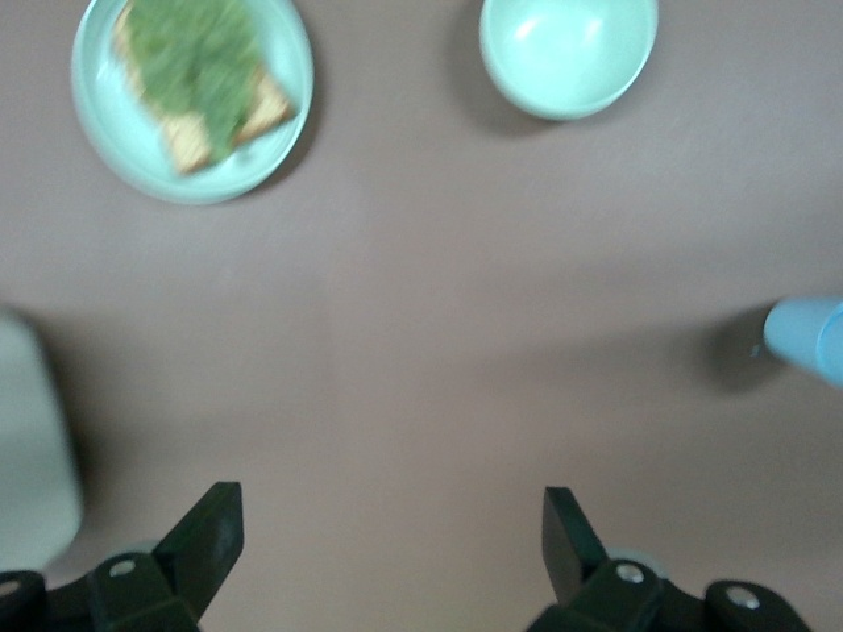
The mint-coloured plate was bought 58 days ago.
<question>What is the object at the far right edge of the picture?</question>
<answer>It is a blue cup.</answer>
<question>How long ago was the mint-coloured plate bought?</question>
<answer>It was bought 58 days ago.</answer>
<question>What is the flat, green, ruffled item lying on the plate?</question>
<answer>It looks like a lettuce leaf.</answer>
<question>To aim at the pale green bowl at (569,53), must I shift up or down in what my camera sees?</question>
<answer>up</answer>
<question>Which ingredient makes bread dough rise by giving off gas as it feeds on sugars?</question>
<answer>Yeast</answer>
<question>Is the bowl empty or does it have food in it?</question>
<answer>The bowl is empty.</answer>
